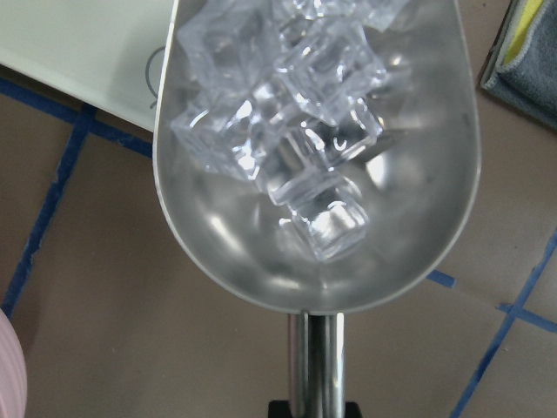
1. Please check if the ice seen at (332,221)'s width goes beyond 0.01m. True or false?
true
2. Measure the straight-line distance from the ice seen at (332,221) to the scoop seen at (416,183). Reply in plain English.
A string stretched from the ice seen at (332,221) to the scoop seen at (416,183) would measure 0.031m.
